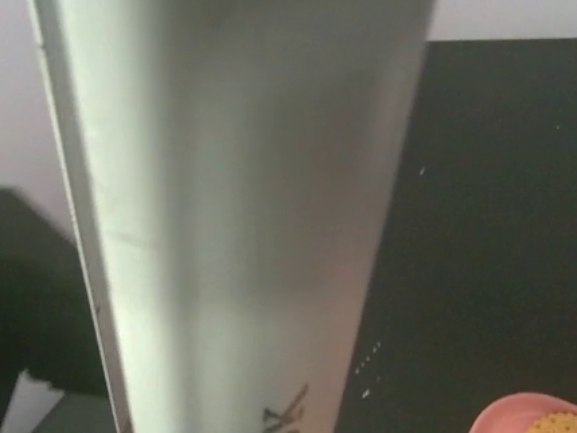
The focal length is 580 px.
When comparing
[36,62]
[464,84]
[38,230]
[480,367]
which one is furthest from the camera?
[464,84]

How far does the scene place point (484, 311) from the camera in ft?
1.408

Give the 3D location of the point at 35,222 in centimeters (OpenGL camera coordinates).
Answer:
(-5.6, -0.1, -12.5)

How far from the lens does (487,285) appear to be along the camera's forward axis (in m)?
0.443

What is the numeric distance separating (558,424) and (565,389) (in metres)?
0.032

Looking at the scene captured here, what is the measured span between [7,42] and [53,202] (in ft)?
0.547

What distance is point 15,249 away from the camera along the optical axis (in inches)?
4.65

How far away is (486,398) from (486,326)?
5.5 cm

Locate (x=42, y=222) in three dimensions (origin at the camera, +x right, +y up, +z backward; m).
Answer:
(-0.055, -0.001, -0.126)

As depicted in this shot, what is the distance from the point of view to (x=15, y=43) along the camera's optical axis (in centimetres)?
53.7

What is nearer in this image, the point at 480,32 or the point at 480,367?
the point at 480,367

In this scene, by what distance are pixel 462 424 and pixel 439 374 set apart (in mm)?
39

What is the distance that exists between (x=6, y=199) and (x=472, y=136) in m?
0.501

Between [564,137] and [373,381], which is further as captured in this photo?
[564,137]

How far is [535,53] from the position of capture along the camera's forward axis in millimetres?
607

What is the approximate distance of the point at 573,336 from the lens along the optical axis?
38.9 cm

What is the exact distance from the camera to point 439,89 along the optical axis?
638 mm

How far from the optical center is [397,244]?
511 mm

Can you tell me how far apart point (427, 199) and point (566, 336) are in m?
0.178

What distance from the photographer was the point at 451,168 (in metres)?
0.547

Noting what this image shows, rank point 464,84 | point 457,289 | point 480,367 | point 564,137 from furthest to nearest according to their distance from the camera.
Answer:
point 464,84
point 564,137
point 457,289
point 480,367

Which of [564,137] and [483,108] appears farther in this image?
[483,108]

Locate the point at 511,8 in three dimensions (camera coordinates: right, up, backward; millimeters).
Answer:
(235, 221, -644)
